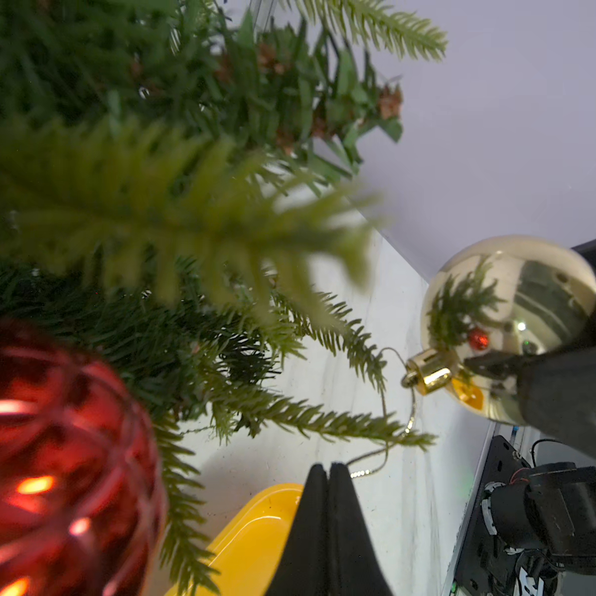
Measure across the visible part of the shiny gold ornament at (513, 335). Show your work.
Physical size: about 6.0 cm
Opposite edges: (484, 416), (548, 241)
Size in pixels = sqrt((548 - 484)^2 + (416 - 241)^2) = 186 px
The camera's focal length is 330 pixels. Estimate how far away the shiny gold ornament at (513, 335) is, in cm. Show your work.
Distance = focal length * physical size / size in pixels = 330 * 6.0 / 186 = 10.6 cm
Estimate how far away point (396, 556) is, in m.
0.347
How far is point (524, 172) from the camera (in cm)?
49.3
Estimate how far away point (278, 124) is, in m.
0.069
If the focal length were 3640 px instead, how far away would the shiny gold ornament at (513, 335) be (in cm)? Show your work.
Distance = focal length * physical size / size in pixels = 3640 * 6.0 / 186 = 117.4 cm
